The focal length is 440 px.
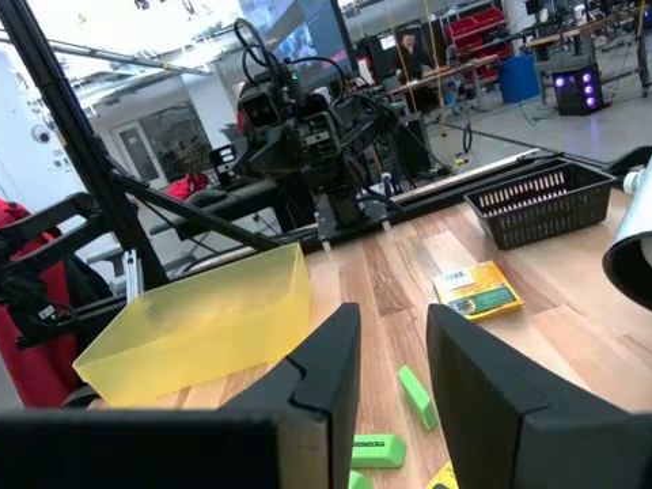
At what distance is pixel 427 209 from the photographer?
75.6 centimetres

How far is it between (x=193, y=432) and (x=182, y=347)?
0.47 m

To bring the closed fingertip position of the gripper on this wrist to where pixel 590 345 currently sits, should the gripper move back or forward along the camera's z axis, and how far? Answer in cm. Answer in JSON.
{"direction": "forward", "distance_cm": 22.7}

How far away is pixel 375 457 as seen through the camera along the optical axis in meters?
0.30

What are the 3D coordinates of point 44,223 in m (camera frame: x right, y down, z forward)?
(-0.485, -0.036, 0.784)

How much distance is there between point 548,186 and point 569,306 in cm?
27.0

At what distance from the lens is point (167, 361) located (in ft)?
1.58

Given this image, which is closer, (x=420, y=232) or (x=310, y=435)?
(x=310, y=435)

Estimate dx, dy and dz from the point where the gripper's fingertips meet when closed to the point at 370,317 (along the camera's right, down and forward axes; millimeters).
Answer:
(34, 64, 392)

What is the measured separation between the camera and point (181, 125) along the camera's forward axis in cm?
492.6

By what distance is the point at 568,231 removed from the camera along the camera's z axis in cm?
51.4

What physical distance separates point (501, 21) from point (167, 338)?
5.42 m

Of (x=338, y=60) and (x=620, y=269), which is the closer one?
(x=620, y=269)

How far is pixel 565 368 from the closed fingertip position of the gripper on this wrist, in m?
0.28

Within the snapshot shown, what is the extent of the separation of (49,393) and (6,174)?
3443 mm

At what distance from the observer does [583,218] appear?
1.650 feet

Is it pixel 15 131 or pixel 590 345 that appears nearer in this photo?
pixel 590 345

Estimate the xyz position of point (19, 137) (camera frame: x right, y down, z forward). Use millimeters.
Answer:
(-2678, -935, 3989)

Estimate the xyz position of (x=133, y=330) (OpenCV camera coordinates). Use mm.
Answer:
(-251, 113, 591)

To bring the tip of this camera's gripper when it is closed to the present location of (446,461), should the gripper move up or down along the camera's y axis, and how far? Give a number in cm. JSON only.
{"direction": "down", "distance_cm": 12.7}

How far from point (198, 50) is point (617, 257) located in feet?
17.05

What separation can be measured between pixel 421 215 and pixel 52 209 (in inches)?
25.11

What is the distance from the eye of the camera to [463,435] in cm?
7.7

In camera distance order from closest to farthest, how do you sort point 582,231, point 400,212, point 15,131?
point 582,231 → point 400,212 → point 15,131

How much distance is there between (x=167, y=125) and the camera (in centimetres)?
489.7

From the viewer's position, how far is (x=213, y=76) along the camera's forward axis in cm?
487.8

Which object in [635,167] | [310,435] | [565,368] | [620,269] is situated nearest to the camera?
[310,435]
